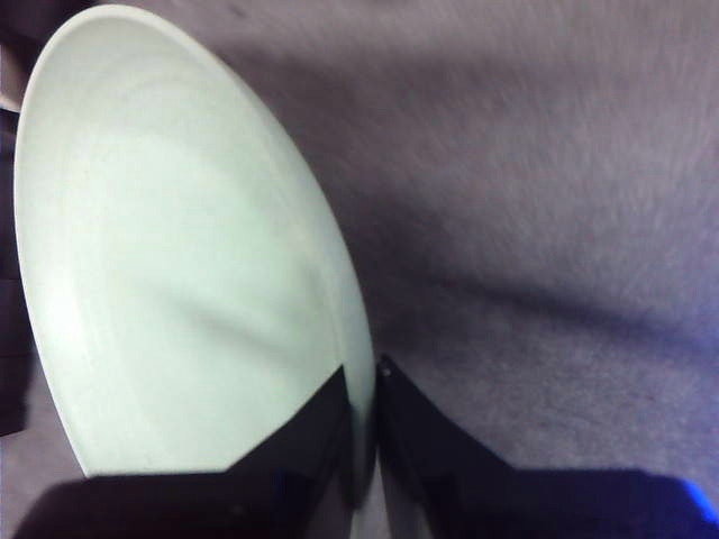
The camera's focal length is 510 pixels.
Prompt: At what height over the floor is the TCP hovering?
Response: I'd estimate 7.5 cm.

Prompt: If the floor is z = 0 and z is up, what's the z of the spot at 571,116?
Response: It's 0.0 cm up.

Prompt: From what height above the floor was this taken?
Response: It's 19.2 cm up.

